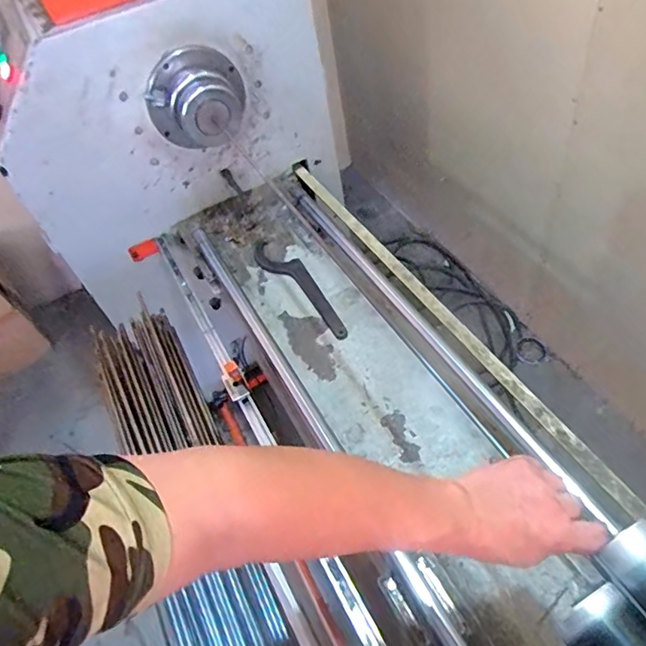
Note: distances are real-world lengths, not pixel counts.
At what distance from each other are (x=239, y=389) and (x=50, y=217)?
0.54 meters

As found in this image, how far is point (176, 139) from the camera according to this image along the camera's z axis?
101.4 centimetres

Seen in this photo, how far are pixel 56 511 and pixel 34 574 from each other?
28 mm

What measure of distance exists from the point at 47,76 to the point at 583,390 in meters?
1.47

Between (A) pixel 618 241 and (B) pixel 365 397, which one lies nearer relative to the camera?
(B) pixel 365 397

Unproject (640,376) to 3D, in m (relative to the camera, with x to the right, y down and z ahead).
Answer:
(0.818, 0.137, 1.325)

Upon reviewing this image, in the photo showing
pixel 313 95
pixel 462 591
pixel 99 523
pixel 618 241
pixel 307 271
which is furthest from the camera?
pixel 618 241

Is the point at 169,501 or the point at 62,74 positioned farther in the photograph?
the point at 62,74

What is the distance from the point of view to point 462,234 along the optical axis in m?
1.79

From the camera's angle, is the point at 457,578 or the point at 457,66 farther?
the point at 457,66

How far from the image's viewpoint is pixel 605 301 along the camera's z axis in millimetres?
1362

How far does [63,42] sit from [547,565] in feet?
3.32

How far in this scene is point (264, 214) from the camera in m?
1.14

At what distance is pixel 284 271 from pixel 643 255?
2.813 feet

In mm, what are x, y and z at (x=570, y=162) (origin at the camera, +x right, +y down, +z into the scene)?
(610, -395, 1270)

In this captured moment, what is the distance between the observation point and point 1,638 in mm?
233

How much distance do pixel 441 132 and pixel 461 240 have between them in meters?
0.38

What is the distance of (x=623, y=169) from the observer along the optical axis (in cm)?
116.0

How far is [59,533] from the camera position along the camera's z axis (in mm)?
253

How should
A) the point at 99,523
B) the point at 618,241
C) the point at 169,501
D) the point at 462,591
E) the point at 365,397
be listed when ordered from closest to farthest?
the point at 99,523, the point at 169,501, the point at 462,591, the point at 365,397, the point at 618,241

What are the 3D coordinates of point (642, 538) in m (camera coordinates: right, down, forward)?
(0.253, 0.170, 0.408)

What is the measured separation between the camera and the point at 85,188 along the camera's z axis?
1028mm

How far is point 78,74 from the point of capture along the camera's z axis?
85.6 centimetres
